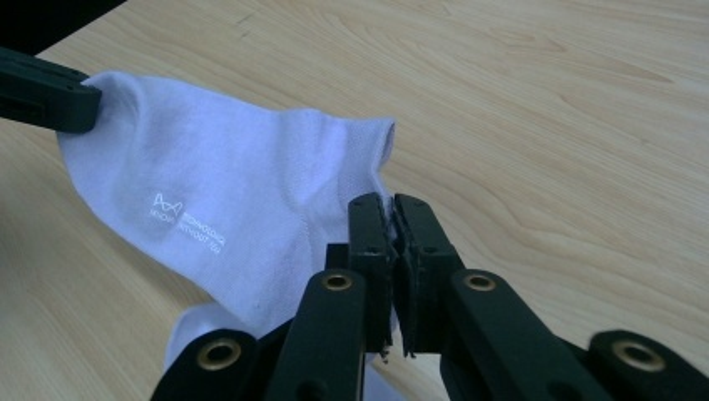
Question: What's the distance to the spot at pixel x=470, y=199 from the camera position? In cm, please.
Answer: 21.6 centimeters

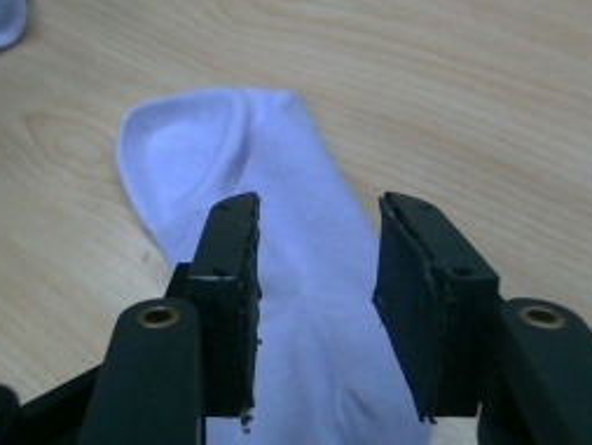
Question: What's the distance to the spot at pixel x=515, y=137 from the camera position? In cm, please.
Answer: 19.8 centimeters

